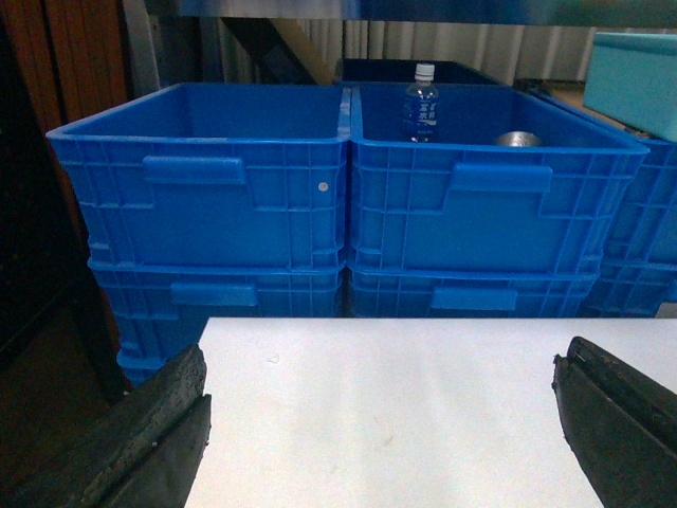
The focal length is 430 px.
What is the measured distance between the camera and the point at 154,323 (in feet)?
1.82

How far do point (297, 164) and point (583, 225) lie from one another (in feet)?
1.09

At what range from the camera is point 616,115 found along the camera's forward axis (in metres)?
0.56

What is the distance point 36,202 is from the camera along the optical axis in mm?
808

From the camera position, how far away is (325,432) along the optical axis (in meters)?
0.38

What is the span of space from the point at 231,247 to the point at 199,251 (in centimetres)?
3.8

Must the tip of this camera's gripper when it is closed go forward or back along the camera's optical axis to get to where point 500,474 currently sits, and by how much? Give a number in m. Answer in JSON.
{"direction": "forward", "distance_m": 0.246}

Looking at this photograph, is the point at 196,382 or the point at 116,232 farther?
the point at 116,232

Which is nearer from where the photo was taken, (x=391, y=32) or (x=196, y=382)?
(x=196, y=382)

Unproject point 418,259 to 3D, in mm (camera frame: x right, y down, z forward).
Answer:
(84, -4, 513)

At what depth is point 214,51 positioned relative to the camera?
103.5cm

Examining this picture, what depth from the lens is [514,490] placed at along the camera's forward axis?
335 mm

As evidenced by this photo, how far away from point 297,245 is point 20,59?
2.209 feet

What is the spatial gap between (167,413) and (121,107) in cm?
59.2

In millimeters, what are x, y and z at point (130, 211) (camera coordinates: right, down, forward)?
(-241, -57, 472)

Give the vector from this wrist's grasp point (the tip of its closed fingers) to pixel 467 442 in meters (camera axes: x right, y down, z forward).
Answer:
(0.095, 0.135, 0.272)

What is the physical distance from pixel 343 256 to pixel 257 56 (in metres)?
0.93

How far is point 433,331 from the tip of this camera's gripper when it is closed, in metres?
0.41

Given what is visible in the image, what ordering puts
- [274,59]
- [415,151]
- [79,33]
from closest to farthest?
[415,151] → [79,33] → [274,59]

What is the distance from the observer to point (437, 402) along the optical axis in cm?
41.1

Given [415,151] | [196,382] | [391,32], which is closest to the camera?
[196,382]

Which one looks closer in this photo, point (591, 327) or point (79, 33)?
point (591, 327)

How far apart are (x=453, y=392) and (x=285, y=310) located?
228mm

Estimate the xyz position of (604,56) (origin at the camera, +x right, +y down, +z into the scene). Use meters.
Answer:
(0.359, -0.290, 0.598)

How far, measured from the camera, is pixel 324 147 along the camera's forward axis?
0.44 m

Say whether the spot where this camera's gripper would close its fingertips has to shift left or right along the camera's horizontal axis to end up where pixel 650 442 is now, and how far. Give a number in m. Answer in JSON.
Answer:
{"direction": "right", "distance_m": 0.045}

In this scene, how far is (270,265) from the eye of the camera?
0.51 m
